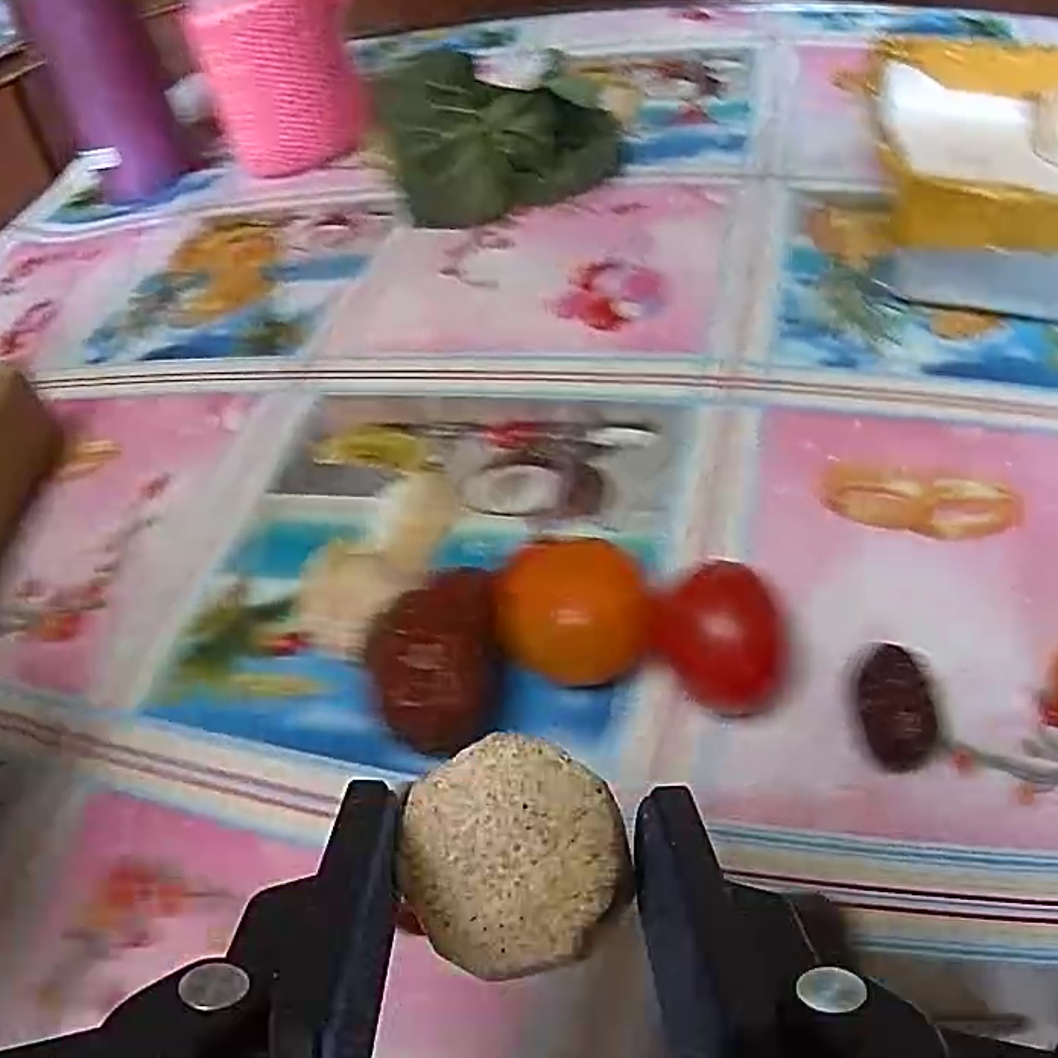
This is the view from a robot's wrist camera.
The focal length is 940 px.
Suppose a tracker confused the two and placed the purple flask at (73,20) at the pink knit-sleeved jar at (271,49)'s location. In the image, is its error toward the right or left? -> right
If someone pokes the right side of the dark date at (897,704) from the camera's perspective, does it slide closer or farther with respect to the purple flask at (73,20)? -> closer
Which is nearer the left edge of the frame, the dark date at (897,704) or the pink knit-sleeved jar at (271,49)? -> the pink knit-sleeved jar
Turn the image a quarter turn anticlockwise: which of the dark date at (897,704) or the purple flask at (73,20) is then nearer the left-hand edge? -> the purple flask
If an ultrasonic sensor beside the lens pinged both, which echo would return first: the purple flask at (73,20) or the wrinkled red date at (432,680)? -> the wrinkled red date
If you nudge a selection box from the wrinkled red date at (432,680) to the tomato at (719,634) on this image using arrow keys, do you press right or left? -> right
